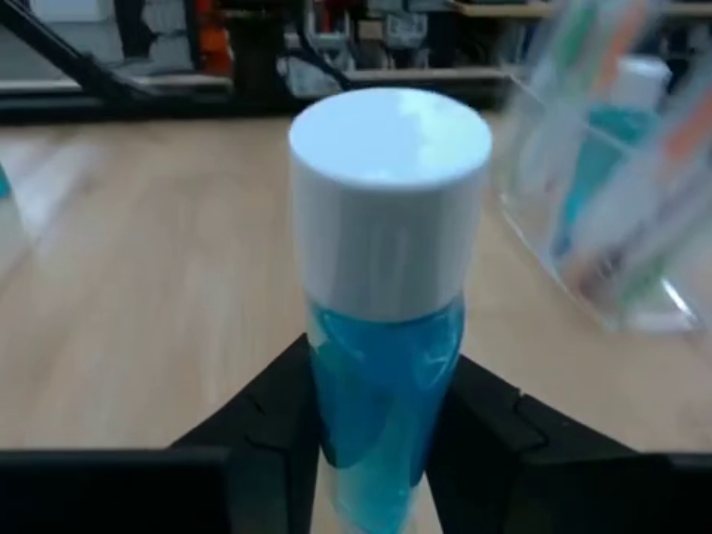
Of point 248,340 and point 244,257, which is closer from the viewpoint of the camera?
point 248,340

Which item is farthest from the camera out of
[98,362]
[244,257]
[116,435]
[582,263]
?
[244,257]

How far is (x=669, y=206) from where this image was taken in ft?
0.684

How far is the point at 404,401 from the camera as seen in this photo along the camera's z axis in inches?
2.74

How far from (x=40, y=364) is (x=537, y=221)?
275mm

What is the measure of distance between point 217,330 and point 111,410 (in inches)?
2.23

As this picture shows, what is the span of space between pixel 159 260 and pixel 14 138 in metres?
0.284

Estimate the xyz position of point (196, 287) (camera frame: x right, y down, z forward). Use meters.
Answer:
(-0.083, 0.010, 0.243)

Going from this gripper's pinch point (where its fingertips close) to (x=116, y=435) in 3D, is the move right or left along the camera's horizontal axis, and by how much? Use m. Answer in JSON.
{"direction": "left", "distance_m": 0.090}

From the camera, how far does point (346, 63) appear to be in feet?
6.480

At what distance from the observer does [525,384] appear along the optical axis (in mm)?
198

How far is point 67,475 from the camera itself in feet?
0.108

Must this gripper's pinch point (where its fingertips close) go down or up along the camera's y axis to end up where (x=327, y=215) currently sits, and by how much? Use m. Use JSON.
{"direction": "up", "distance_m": 0.025}

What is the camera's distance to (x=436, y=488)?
0.088 metres

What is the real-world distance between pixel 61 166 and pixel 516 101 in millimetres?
350

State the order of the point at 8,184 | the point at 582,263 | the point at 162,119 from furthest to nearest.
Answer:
the point at 162,119 → the point at 8,184 → the point at 582,263

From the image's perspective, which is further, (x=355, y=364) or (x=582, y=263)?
(x=582, y=263)

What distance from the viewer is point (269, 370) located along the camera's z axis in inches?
3.23

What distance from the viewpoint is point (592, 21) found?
0.296 meters

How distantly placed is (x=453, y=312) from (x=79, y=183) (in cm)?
36.2

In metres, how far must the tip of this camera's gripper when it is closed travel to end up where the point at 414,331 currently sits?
0.050

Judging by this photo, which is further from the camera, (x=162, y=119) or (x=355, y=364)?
(x=162, y=119)

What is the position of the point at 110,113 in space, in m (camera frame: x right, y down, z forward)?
(-0.242, -0.151, 0.452)

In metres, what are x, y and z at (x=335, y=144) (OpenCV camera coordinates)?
(-0.002, -0.013, 0.053)

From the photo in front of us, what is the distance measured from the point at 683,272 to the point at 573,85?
0.403 feet

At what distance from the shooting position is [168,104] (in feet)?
1.498

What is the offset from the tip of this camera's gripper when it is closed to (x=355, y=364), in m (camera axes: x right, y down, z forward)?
(-0.002, -0.006, -0.045)
